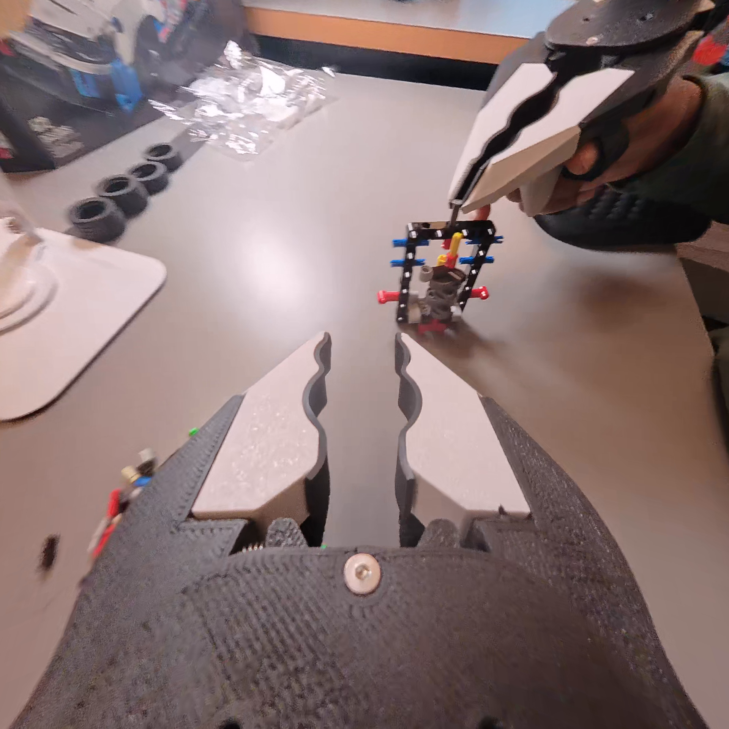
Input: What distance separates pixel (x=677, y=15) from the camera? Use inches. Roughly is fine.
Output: 6 in
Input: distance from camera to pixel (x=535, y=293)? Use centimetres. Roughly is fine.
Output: 28 cm
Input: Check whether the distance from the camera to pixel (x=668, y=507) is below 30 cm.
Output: yep
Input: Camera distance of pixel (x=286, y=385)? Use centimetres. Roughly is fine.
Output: 10 cm
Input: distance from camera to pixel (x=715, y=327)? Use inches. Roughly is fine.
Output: 14 in
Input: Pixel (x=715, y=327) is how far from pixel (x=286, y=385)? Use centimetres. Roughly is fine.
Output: 51 cm
